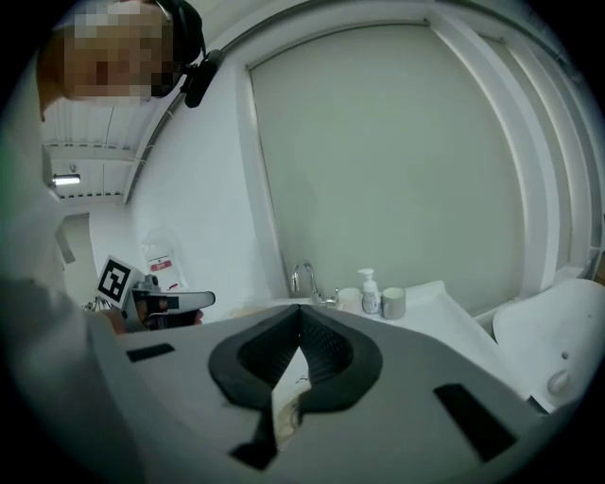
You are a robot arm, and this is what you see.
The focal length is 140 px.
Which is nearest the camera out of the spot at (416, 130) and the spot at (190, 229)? It's the spot at (416, 130).
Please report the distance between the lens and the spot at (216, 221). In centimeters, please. I'd say 74.0 cm.
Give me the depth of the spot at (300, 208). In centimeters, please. Roughly 73.3 cm from the viewpoint.
